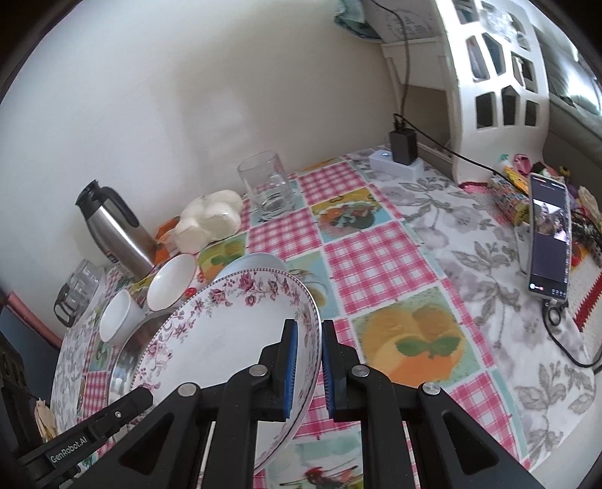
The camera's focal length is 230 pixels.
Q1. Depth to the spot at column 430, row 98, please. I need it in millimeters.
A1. Estimated at 446 mm.

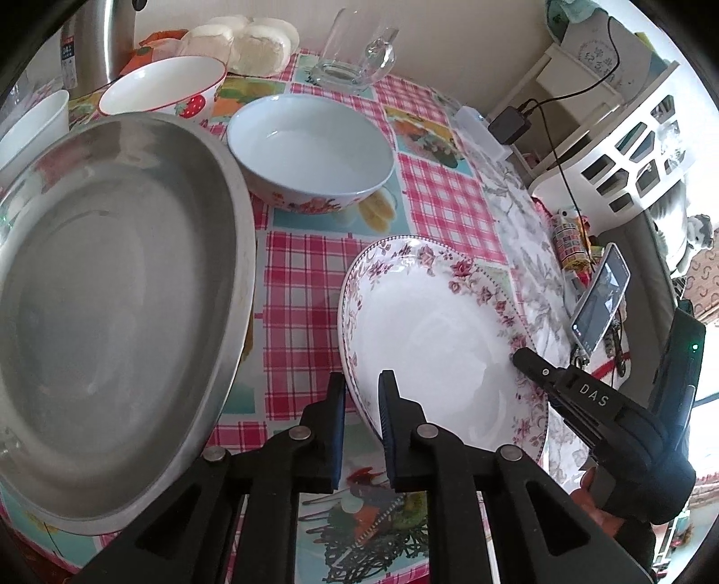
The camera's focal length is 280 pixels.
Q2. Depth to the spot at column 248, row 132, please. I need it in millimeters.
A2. Estimated at 146 mm.

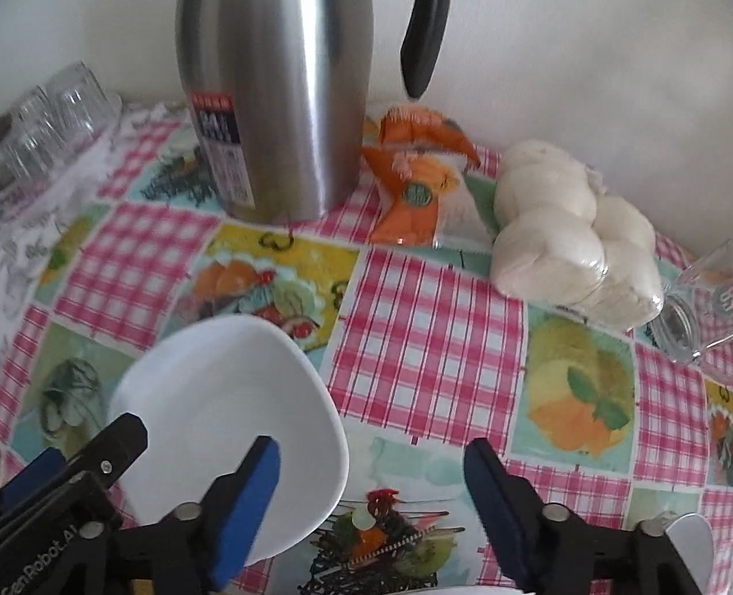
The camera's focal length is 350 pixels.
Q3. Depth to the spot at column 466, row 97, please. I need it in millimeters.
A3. Estimated at 327 mm.

